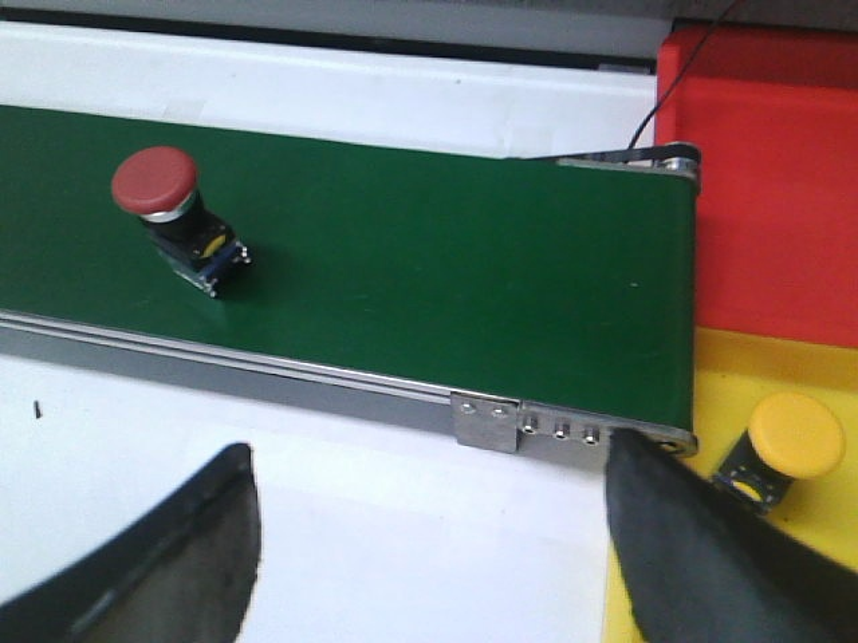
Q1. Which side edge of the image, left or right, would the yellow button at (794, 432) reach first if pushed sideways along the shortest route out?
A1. right

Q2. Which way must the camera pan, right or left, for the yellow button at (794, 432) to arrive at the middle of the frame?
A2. right

